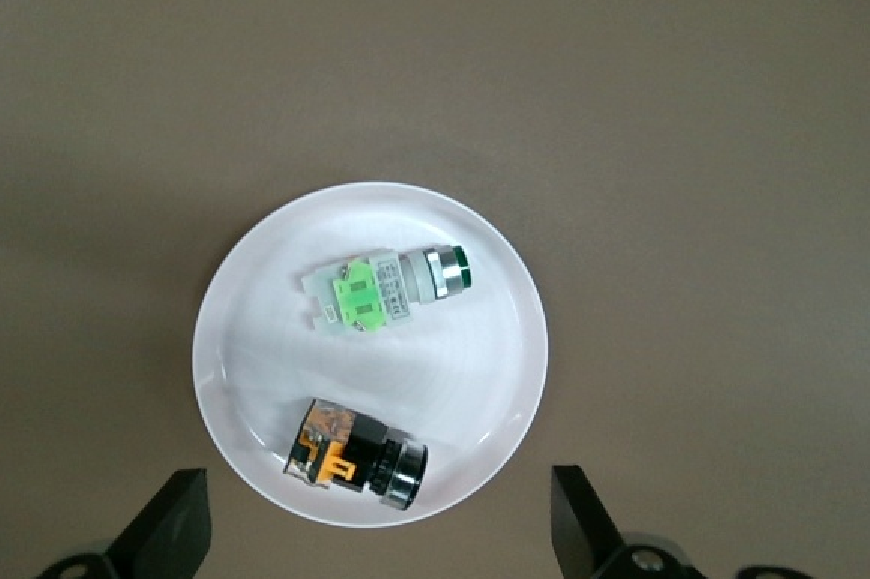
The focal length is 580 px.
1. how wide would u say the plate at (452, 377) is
7.3 inches
